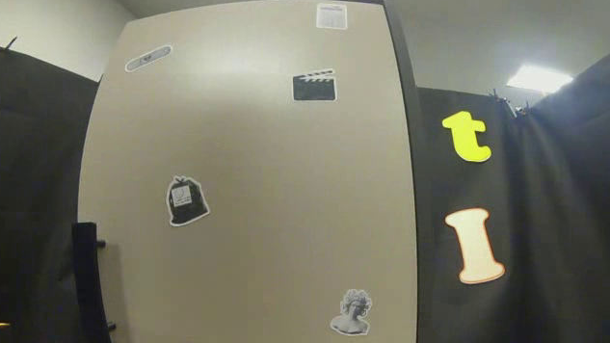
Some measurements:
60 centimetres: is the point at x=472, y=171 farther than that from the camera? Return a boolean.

true

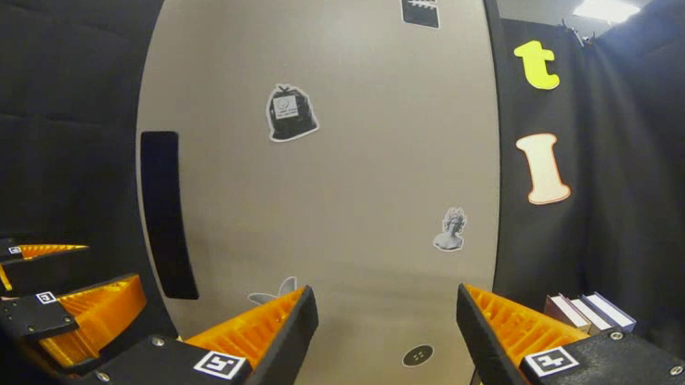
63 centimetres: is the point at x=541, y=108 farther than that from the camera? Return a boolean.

true

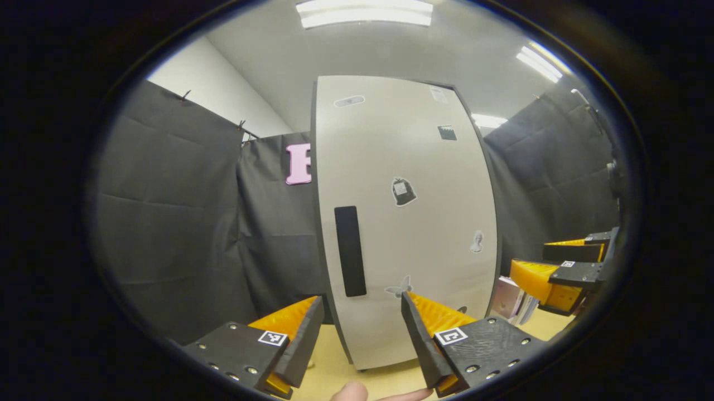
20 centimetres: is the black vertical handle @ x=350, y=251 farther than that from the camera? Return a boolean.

true

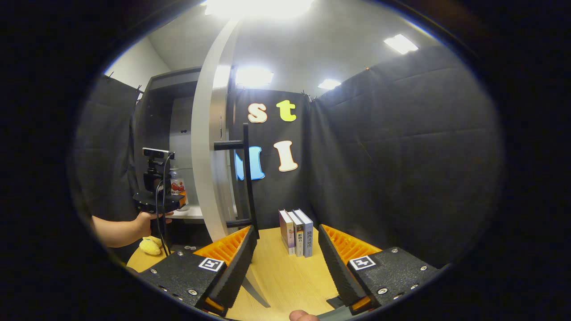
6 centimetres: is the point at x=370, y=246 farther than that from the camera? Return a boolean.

true

